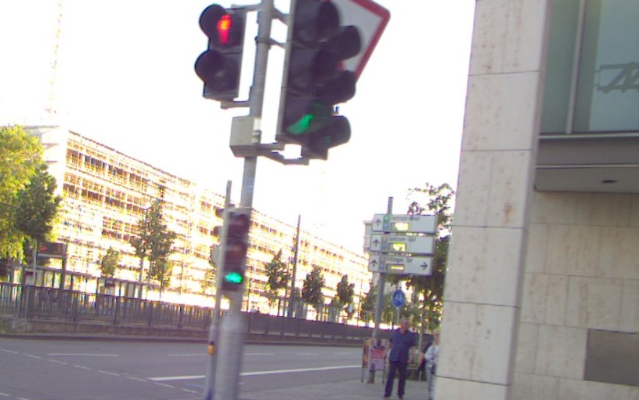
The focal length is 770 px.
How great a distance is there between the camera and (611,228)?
50.0 ft

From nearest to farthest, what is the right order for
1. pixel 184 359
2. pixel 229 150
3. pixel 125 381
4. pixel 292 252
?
pixel 229 150 → pixel 125 381 → pixel 184 359 → pixel 292 252

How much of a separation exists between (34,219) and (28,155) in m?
47.6

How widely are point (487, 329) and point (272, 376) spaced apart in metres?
12.1

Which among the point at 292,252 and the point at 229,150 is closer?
the point at 229,150

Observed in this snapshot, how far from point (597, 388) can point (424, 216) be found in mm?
8391

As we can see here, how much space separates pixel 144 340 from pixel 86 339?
3755 millimetres

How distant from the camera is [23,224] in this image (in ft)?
106

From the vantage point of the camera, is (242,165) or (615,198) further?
(615,198)

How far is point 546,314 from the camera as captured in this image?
15.3m

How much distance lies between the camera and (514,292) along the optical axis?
9.79 m

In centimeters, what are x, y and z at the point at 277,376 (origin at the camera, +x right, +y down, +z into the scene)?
(-113, 466, 2108)

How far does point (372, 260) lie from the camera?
22.7 m

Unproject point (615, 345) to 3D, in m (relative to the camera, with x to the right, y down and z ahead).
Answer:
(5.21, 2.56, 14.80)

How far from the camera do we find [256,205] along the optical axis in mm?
4761

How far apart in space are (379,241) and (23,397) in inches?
541

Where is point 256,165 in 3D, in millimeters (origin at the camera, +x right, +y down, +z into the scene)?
(-395, -202, 4810)

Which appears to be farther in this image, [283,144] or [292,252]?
[292,252]

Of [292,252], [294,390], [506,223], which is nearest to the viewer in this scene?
[506,223]

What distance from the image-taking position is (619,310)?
14933 mm

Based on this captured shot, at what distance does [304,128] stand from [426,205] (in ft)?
76.7

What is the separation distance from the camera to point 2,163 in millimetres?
74674

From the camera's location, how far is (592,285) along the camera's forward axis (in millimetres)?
15137
